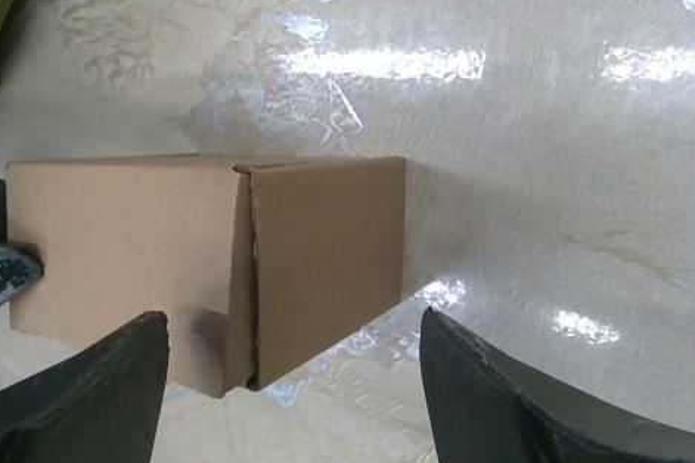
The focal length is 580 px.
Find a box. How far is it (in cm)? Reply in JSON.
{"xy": [266, 258], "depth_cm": 15.0}
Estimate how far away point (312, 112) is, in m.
0.248
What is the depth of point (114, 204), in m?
0.171
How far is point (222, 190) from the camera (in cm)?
14.6
